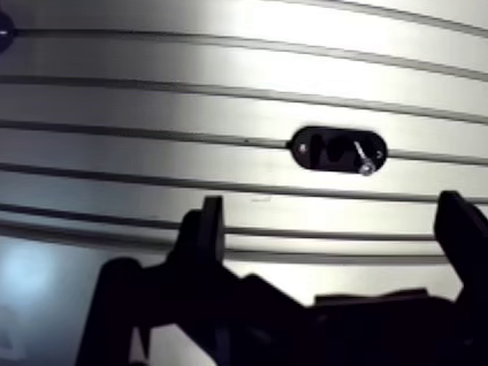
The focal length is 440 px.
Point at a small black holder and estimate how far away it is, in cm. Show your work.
Location: (338, 149)
Opposite edges: (287, 145), (386, 154)
Apparent size = sqrt((386 - 287)**2 + (154 - 145)**2) = 99 px
True size ~ 10.7 cm
Depth = focal length * true size / apparent size = 440 * 10.7 / 99 = 47.6 cm
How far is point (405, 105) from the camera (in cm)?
45.4
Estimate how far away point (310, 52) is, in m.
0.439
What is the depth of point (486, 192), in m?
0.489
